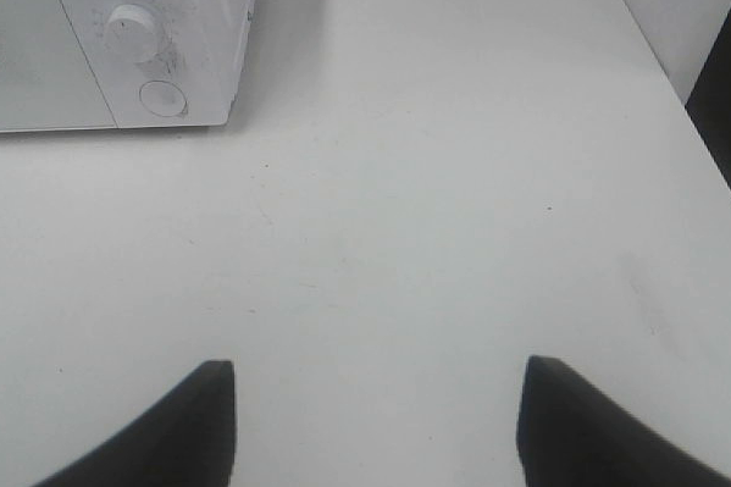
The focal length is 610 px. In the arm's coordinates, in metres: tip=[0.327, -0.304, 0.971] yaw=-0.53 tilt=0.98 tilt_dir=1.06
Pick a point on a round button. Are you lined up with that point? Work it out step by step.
Round button: pixel (164, 99)
Spot straight below the gripper: below the image
Gap right in the image ≈ -0.171 m
Gap up in the image ≈ 0.341 m
Image right, in the arm's axes = (cos(yaw), sin(yaw)) = (cos(-0.53), sin(-0.53)) = (0.863, -0.506)
Image up, in the arm's axes = (-sin(yaw), cos(yaw)) = (0.506, 0.863)
Move = gap right · image right + gap up · image up = -0.171 · (0.863, -0.506) + 0.341 · (0.506, 0.863) = (0.025, 0.381) m
Target = tip + move = (0.327, -0.304) + (0.025, 0.381) = (0.352, 0.077) m
Distance to move = √(0.025² + 0.381²) = 0.382 m
Lined up (within 0.02 m)? 0.382 ≥ 0.02, so no
